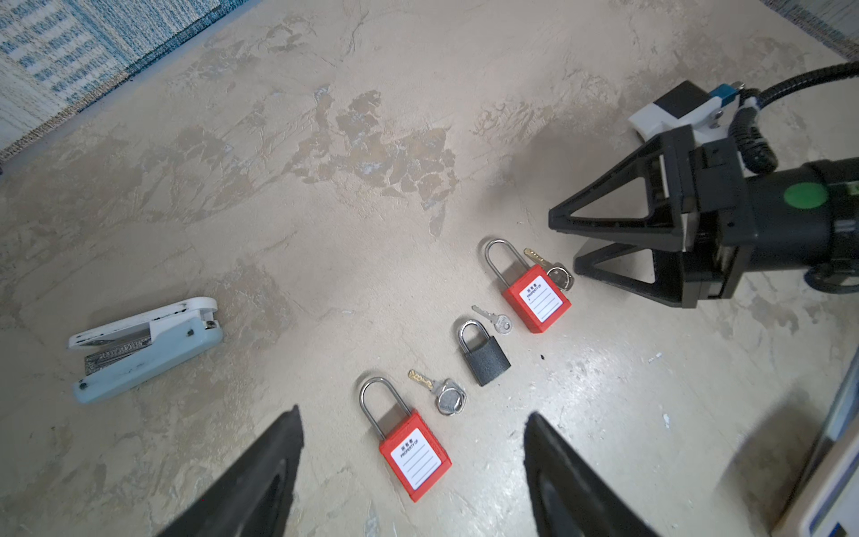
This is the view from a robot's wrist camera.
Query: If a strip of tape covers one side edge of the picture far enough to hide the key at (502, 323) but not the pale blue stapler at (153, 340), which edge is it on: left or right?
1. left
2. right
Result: 2
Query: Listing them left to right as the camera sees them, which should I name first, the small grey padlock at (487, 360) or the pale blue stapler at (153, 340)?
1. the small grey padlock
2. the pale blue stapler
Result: 2
